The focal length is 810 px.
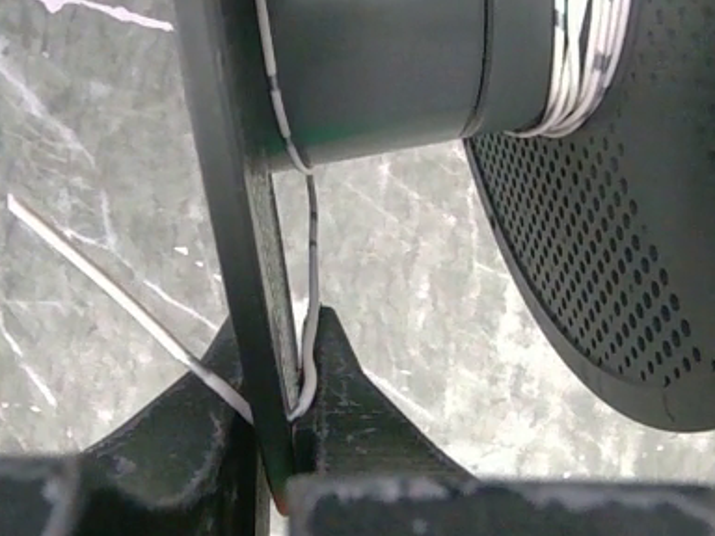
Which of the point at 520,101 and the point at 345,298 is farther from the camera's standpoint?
the point at 345,298

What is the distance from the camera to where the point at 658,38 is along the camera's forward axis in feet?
0.402

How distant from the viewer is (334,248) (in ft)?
1.249

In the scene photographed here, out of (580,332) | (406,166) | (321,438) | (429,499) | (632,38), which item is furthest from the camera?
(406,166)

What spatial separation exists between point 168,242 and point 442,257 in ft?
0.429

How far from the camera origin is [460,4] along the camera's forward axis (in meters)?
0.118

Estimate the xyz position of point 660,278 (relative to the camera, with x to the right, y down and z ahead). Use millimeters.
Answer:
(51, 2, 136)

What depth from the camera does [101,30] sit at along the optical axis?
1.227 feet

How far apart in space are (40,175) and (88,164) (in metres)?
0.025

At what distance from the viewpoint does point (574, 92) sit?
0.133 m

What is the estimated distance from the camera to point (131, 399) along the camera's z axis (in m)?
0.397

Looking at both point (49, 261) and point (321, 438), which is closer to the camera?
point (321, 438)

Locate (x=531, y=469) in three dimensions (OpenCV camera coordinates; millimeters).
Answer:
(82, 95, 389)

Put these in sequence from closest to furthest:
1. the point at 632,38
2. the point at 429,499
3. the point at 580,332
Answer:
the point at 429,499
the point at 632,38
the point at 580,332

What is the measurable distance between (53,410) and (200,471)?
35.7cm

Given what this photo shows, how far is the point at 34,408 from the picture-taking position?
1.314 feet

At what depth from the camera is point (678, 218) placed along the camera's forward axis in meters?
0.128

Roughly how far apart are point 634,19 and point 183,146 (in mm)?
283

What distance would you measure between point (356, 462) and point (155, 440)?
22 millimetres

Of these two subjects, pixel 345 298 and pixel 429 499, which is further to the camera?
pixel 345 298

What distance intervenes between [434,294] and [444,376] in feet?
0.129

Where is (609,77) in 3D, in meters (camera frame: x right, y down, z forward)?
(0.042, -0.032, 0.133)

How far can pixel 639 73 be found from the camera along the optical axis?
0.419 ft
